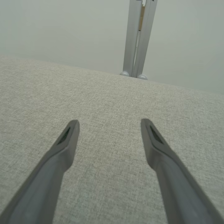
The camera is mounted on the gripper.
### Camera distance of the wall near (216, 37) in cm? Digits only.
44.5

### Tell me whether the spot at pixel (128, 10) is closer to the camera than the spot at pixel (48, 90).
No.

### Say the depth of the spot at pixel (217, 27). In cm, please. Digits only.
43.1

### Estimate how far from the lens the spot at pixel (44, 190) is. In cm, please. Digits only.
6.0

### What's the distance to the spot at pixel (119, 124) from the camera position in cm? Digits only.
17.5

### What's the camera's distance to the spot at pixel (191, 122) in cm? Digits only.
19.1

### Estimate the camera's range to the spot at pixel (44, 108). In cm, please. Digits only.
18.5

